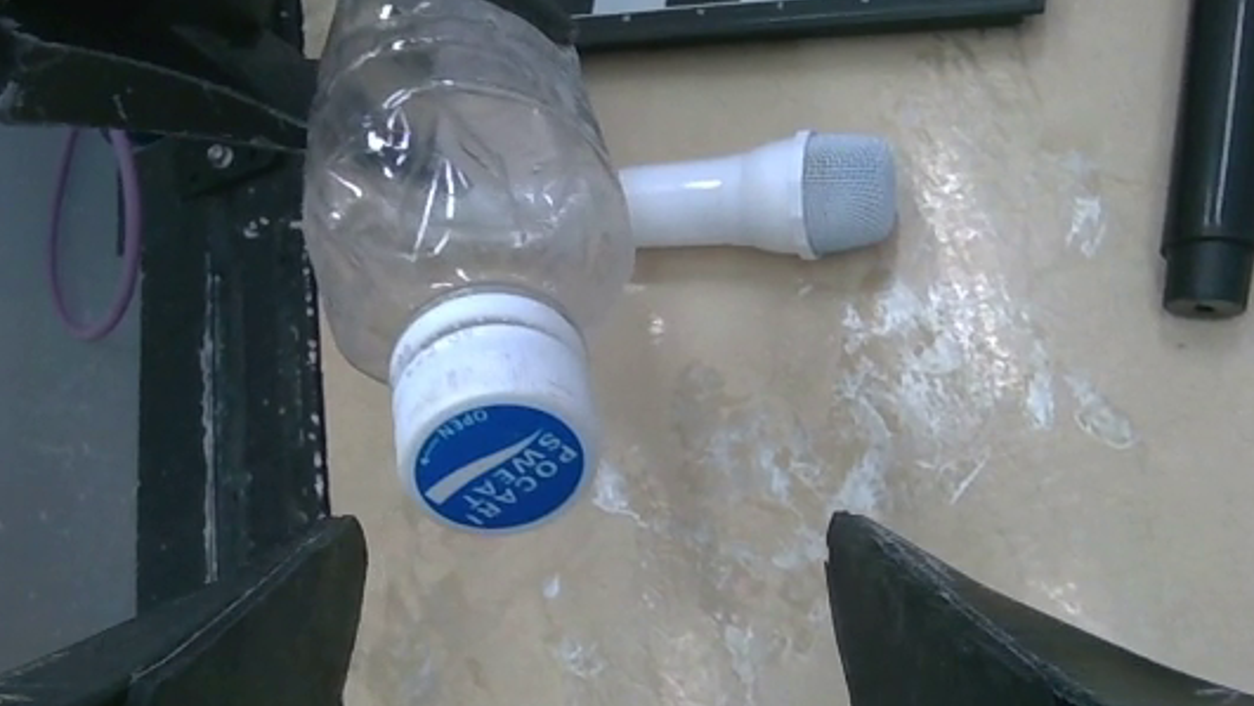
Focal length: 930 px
How does the white microphone at (x=808, y=197) compare with the round white cap at (x=494, y=412) in distance from the camera? Choose closer or farther.
a) farther b) closer
a
Is the round white cap at (x=494, y=412) too big across to fit between gripper fingers set to 1 cm?
a) No b) Yes
b
Does moving the white microphone at (x=808, y=197) to where the bottle at (x=464, y=199) is mean moving it farther from the camera or closer to the camera?
a) closer b) farther
a
